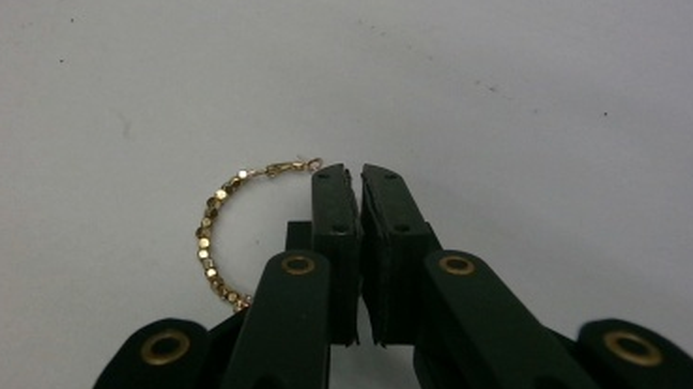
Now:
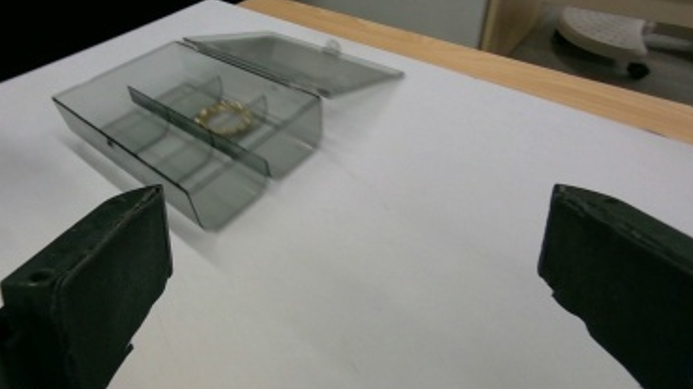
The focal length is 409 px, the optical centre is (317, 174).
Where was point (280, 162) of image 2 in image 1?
out of view
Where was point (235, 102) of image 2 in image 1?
out of view
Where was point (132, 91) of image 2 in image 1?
out of view
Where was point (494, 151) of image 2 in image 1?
out of view
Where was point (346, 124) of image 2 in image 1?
out of view
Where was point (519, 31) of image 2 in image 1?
out of view
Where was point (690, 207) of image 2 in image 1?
out of view
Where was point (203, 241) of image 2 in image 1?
out of view
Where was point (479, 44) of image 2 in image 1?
out of view
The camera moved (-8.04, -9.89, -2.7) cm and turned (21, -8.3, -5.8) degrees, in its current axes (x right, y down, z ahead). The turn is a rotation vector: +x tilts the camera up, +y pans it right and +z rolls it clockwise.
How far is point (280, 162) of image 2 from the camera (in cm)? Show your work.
Match in image 1: out of view, so can't triangulate
Depth by eye ≈ 29.0 cm
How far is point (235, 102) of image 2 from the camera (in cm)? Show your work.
Match in image 1: out of view, so can't triangulate
Depth by eye ≈ 37.1 cm
